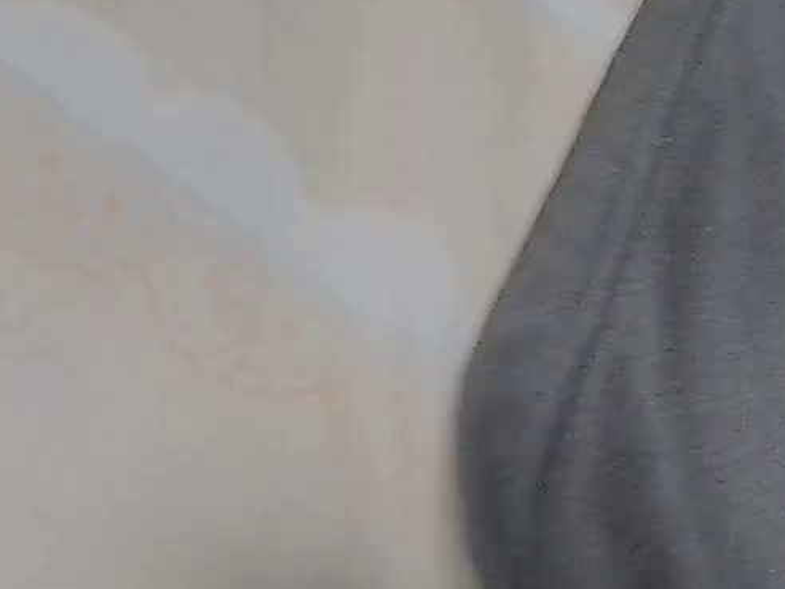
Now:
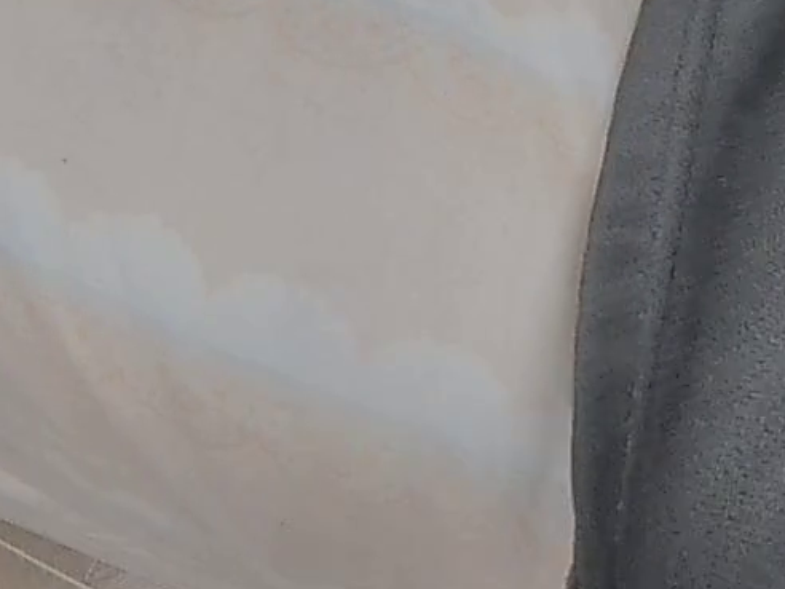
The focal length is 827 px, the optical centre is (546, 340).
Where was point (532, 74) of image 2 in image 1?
[328, 306]
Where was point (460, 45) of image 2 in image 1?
[232, 248]
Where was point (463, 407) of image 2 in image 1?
out of view
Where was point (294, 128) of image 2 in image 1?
out of view
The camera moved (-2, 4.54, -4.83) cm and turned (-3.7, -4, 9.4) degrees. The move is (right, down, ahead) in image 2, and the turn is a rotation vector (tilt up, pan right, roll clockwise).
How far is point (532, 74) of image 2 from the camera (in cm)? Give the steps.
In image 1: (328, 306)
Lens distortion: small
Without the rotation = (328, 306) rotated by (3.7, 4, -9.4) degrees = (381, 284)
Disparity in y = 284 - 74 = 210 px
Pixels from centre = 284 - 340 = -56 px
Depth = (focal length * move down - pixels from centre * move ahead) / disparity = (827 * 4.54 - (-56) * (-4.83)) / 210 = (3754.58 - 270.48) / 210 = 3484.1 / 210 = 16.6 cm
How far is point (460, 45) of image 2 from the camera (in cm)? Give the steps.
In image 1: (232, 248)
Lens distortion: too large to triangulate
Estimated depth ≈ 15.9 cm
